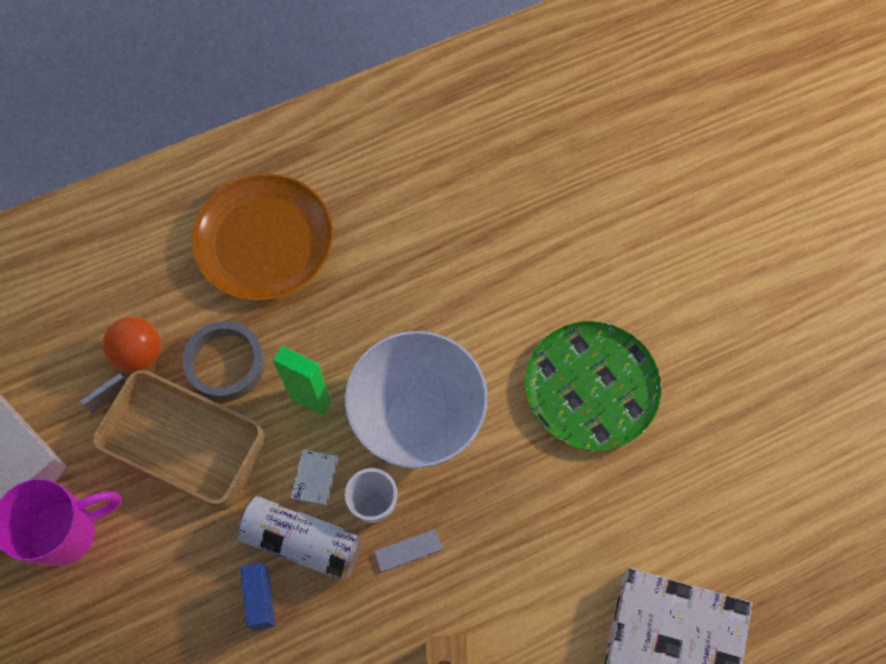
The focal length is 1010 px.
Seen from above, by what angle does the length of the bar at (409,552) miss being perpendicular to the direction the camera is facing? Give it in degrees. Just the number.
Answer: 20
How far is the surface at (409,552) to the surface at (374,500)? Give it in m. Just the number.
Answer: 0.07
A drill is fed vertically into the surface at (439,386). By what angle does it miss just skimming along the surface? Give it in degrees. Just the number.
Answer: 43
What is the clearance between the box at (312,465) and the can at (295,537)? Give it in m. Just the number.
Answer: 0.02
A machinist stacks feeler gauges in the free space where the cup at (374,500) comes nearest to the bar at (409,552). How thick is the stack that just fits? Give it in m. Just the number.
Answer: 0.03
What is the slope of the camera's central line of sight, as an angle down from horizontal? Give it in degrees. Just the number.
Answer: 69
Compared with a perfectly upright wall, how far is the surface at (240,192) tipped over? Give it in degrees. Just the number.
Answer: 56
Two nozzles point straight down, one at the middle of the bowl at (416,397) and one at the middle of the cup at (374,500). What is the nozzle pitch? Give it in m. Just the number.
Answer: 0.12
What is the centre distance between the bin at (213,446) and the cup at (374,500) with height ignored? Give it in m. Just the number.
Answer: 0.24
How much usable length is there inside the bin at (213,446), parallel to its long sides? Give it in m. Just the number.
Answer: 0.17
